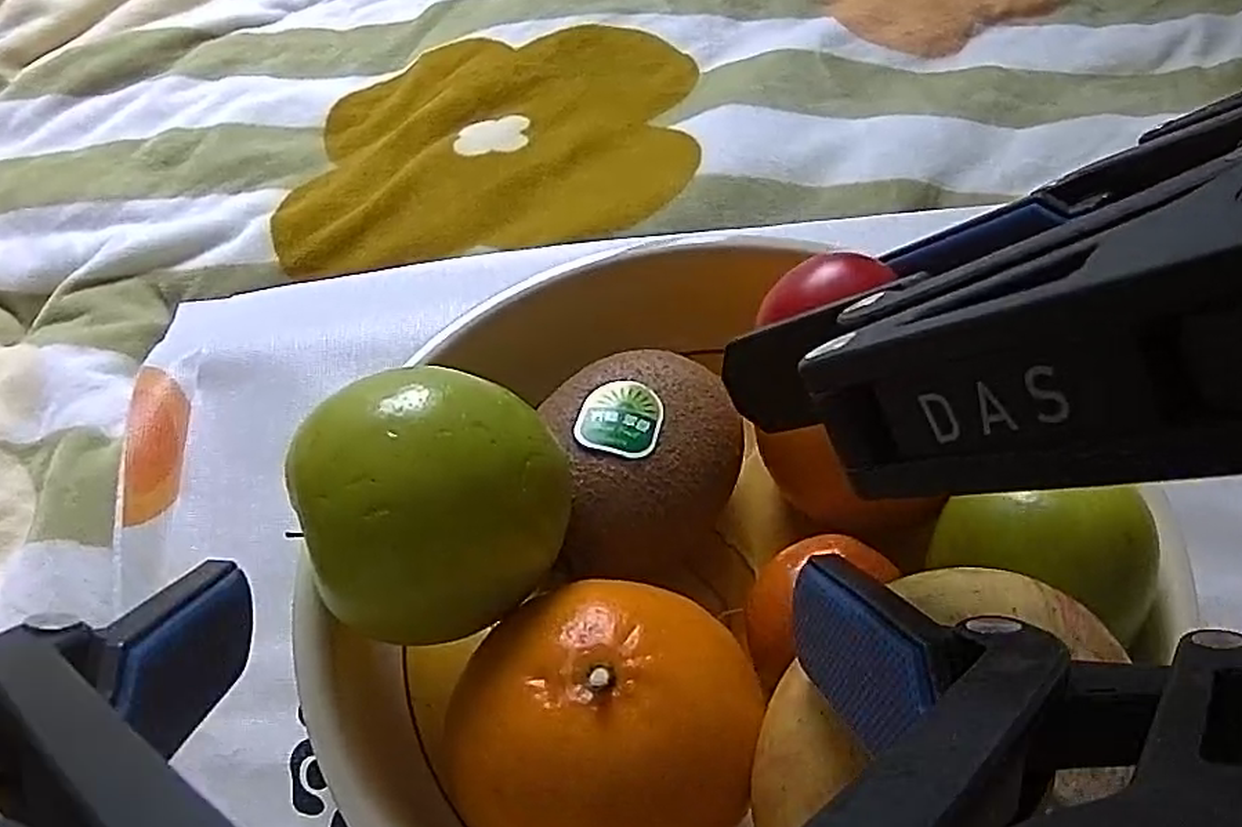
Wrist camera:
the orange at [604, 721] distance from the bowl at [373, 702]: 5.3 cm.
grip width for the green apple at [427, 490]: 5.2 cm.
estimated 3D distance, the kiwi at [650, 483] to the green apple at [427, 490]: 5.6 cm.
